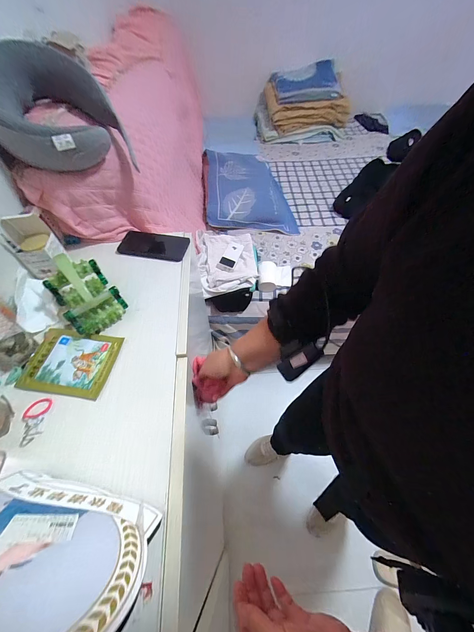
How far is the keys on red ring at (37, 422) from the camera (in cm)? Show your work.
Edge pixels: (42, 398), (23, 447)
Real size ≈ 8.0 cm
Size in pixels = √((42 - 23)² + (447 - 398)²) = 53 px
Focal length ≈ 260 px
Depth = focal length × real size / size in pixels = 260 × 8.0 / 53 = 39.2 cm
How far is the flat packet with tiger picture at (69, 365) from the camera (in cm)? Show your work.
Edge pixels: (15, 386), (123, 338)
Real size ≈ 20.6 cm
Size in pixels = √((123 - 15)² + (386 - 338)²) = 118 px
Depth = focal length × real size / size in pixels = 260 × 20.6 / 118 = 45.4 cm
